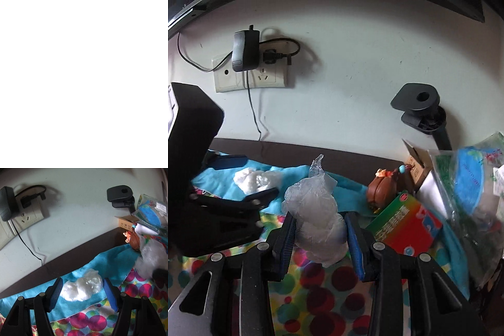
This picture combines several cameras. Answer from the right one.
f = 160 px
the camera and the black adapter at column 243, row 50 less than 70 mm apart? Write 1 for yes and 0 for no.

0

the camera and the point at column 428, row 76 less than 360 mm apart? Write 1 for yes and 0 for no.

1

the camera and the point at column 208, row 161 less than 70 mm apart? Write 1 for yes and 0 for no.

0

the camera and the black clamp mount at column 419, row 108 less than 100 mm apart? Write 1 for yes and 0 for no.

0

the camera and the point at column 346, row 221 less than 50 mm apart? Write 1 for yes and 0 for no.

0

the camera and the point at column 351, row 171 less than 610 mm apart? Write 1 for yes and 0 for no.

1

